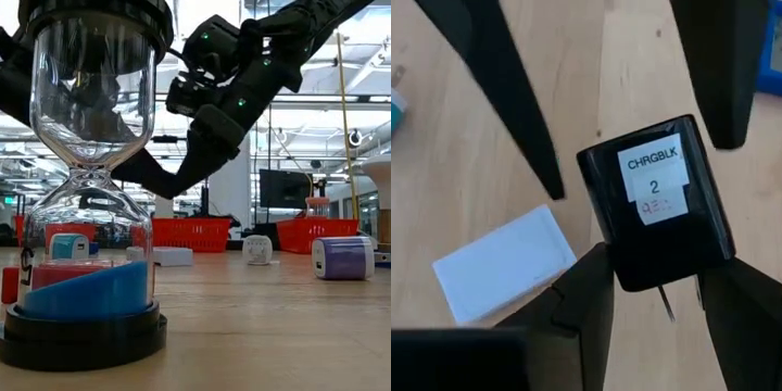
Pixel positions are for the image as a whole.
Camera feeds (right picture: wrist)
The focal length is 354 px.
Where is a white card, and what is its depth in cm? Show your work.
Position in the image: (504, 265)
Edge pixels: (445, 297), (562, 234)
Span in pixels = sqrt((562 - 445)^2 + (297 - 234)^2) = 133 px
Physical span ≈ 6.2 cm
Depth = focal length * physical span / span in pixels = 354 * 6.2 / 133 = 16.5 cm
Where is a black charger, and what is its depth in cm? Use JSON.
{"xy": [655, 203], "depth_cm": 8.6}
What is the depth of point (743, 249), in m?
0.196
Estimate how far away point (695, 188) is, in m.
0.085
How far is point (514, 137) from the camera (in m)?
0.081
